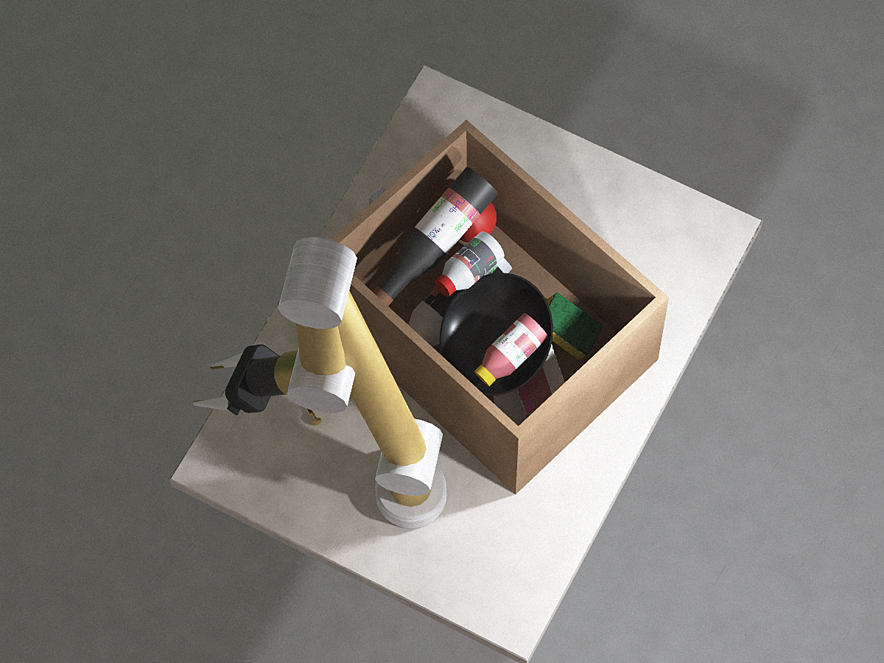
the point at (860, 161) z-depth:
4.81 meters
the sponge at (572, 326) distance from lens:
3.67 meters
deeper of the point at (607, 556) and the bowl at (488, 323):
the point at (607, 556)
